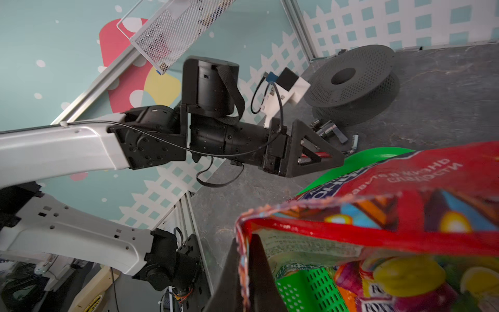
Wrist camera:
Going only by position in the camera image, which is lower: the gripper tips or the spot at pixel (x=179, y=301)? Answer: The spot at pixel (x=179, y=301) is lower in the camera image.
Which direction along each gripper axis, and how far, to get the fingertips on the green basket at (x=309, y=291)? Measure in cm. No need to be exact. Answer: Move the gripper 9 cm right, 18 cm down and 7 cm forward.
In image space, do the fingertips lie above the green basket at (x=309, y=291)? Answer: Yes.
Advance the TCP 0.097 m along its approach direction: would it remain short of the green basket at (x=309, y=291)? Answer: no
